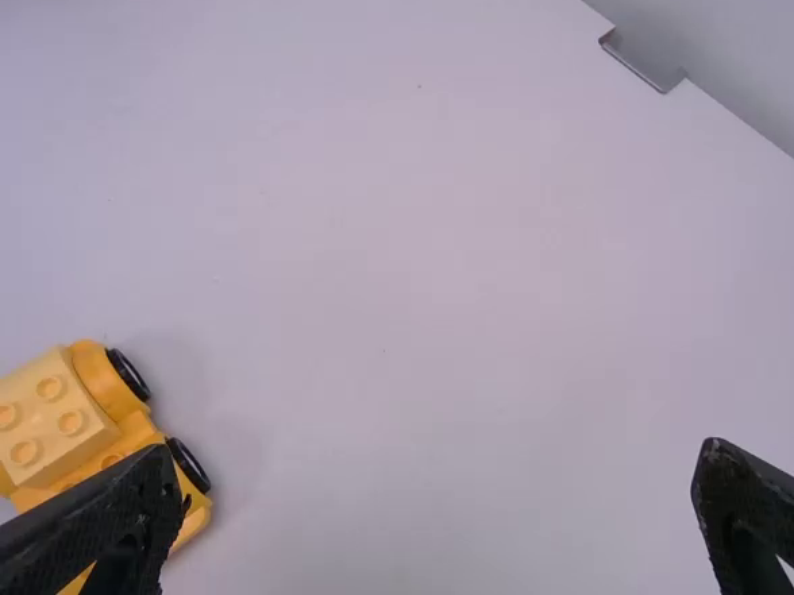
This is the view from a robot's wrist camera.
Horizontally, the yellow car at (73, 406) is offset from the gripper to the left.
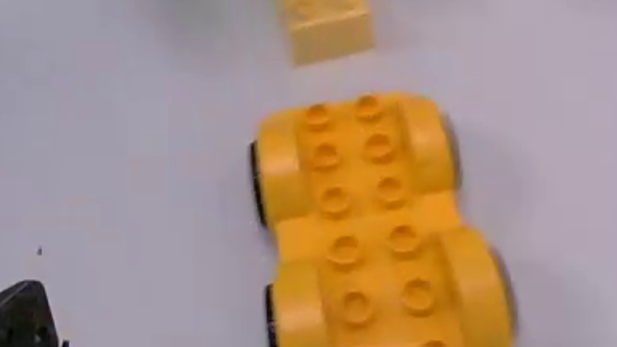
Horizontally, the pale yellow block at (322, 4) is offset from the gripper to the left.
